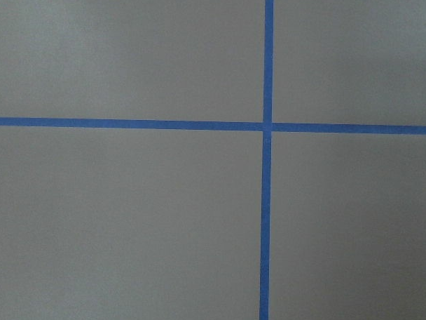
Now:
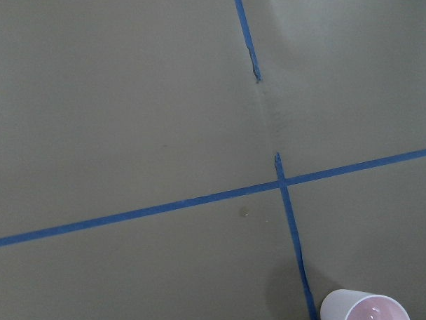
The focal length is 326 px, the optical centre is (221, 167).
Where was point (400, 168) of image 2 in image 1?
out of view
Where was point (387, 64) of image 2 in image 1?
out of view
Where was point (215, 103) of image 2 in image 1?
out of view
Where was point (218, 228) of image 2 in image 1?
out of view
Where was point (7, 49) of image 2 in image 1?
out of view
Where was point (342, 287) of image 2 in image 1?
out of view
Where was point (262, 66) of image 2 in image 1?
out of view
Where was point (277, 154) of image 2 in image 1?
out of view
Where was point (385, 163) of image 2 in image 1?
out of view
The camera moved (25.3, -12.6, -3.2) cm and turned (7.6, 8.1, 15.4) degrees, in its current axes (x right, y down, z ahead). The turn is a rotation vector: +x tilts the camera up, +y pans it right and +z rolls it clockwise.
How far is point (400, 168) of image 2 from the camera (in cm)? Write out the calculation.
In image 1: out of view, so can't triangulate
Estimated depth ≈ 47.6 cm
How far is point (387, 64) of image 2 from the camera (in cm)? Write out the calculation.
In image 1: out of view, so can't triangulate
Estimated depth ≈ 50.9 cm
